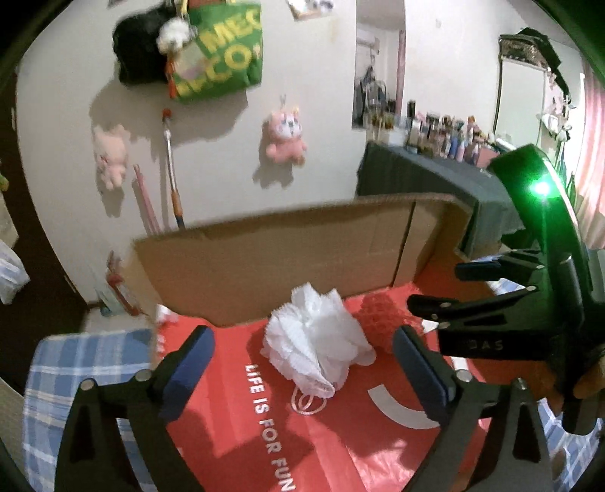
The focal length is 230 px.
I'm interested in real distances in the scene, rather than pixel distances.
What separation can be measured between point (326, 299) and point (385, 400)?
0.398 ft

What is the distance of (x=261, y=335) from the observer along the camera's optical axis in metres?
0.25

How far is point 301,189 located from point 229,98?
1.833ft

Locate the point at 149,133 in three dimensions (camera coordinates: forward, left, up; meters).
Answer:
(0.686, 0.629, 0.528)

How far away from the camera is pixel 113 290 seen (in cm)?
94.5

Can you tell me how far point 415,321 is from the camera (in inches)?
8.48

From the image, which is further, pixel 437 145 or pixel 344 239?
pixel 437 145

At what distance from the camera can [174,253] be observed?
7.03 inches

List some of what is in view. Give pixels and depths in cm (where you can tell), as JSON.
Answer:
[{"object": "blue checked cloth", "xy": [75, 363]}, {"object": "white mesh pouf", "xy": [317, 340]}, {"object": "red bag", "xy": [340, 446], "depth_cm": 15.8}]

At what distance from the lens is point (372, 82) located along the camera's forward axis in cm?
82.0

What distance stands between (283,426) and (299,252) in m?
0.17

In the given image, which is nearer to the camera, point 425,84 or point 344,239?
point 344,239

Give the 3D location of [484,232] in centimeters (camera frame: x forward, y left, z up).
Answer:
(60.9, -61.8, 10.2)

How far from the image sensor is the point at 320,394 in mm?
168

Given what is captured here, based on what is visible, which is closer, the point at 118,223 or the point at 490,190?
the point at 490,190

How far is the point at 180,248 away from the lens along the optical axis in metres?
0.18

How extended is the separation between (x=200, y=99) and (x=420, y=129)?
952 millimetres

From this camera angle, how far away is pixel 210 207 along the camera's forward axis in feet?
3.28
